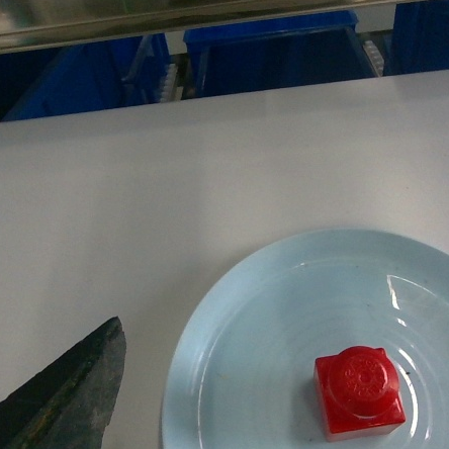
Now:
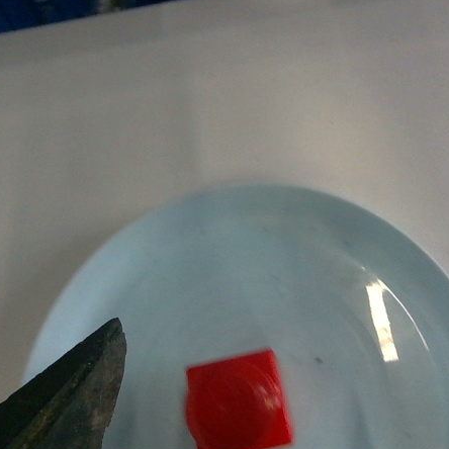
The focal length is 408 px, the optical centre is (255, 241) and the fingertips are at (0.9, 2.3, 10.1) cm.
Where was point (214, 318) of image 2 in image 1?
[317, 334]
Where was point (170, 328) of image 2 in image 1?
[281, 340]
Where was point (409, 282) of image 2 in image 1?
out of view
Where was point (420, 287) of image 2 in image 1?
out of view
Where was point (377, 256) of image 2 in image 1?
out of view
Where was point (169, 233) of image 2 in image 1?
[279, 264]
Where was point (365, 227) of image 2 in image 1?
[443, 267]
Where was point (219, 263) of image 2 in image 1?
[320, 290]
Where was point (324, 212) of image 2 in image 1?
[407, 254]
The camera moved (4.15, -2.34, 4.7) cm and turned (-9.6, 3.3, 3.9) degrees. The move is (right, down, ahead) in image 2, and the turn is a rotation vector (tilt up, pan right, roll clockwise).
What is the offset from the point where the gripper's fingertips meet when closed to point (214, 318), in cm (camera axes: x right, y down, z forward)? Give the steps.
Match in image 1: (317, 334)
Lens distortion: small
With the camera's turn undone = (317, 334) rotated by (9.6, -3.3, -3.9) degrees = (296, 260)
Disparity in x = 296 - 214 = 82 px
Pixels from centre = 296 - 255 = 41 px
Depth = (focal length * move right - pixels from centre * move ahead) / disparity = (408 * 4.15 - 41 * 4.7) / 82 = (1693.2 - 192.7) / 82 = 1500.5 / 82 = 18.3 cm
Right of the camera = (x - centre x) * depth / focal length = (214 - 255) * 18.3 / 408 = -1.8 cm
Down from the camera = (y - centre y) * depth / focal length = (318 - 241) * 18.3 / 408 = 3.5 cm
Offset = (right, down, depth) - fingertips = (-1.8, 3.5, 18.3) - (0.9, 2.3, 10.1) = (-2.7, 1.2, 8.2) cm
Between the fingers? no
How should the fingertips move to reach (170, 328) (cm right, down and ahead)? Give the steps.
Match in image 1: (281, 340)
Lens distortion: small
With the camera's turn undone = (281, 340) rotated by (9.6, -3.3, -3.9) degrees = (261, 269)
Disparity in x = 261 - 170 = 91 px
Pixels from centre = 261 - 255 = 6 px
Depth = (focal length * move right - pixels from centre * move ahead) / disparity = (408 * 4.15 - 6 * 4.7) / 91 = (1693.2 - 28.2) / 91 = 1665 / 91 = 18.3 cm
Right of the camera = (x - centre x) * depth / focal length = (170 - 255) * 18.3 / 408 = -3.8 cm
Down from the camera = (y - centre y) * depth / focal length = (328 - 241) * 18.3 / 408 = 3.9 cm
Offset = (right, down, depth) - fingertips = (-3.8, 3.9, 18.3) - (0.9, 2.3, 10.1) = (-4.7, 1.6, 8.2) cm
Between the fingers? no
